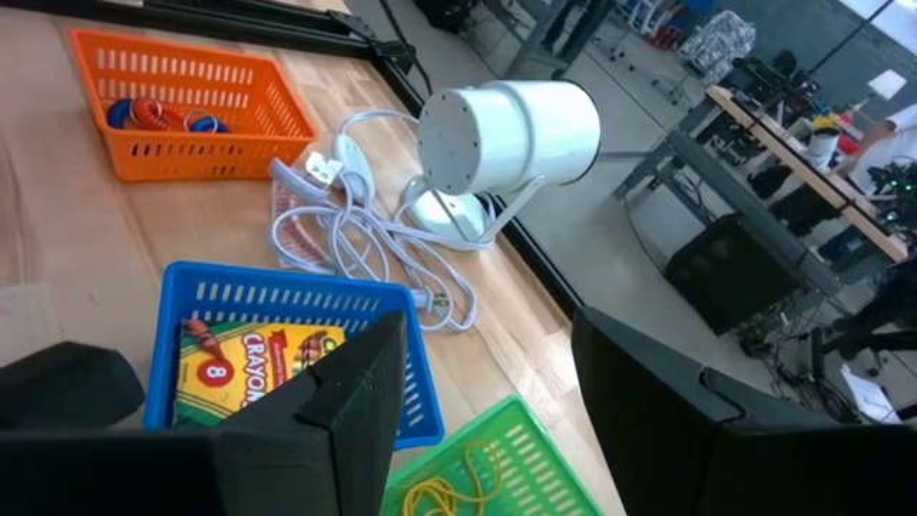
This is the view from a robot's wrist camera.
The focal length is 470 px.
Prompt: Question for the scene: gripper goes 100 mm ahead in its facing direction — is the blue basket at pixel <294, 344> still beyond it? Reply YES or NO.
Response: YES.

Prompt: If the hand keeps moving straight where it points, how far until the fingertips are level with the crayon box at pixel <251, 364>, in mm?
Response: 131

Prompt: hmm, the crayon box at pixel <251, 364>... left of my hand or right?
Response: left

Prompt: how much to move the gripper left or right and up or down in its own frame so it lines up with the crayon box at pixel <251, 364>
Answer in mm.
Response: left 128, down 95

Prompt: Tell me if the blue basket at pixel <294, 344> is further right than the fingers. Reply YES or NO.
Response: NO.

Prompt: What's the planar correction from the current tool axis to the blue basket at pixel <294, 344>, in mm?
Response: left 111, down 96

